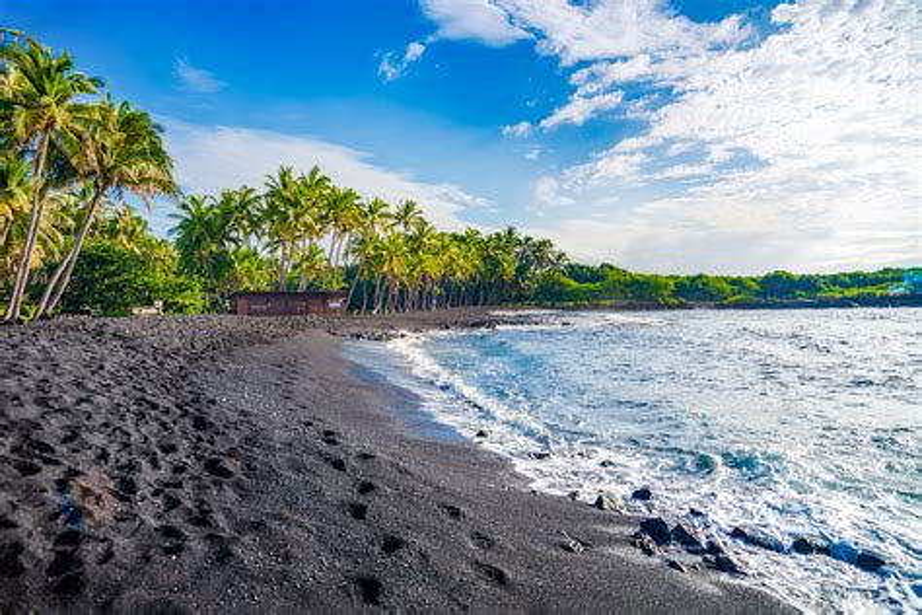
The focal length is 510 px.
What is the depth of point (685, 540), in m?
5.01
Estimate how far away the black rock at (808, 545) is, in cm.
502.3
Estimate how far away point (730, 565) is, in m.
4.53
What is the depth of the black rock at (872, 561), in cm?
475.8
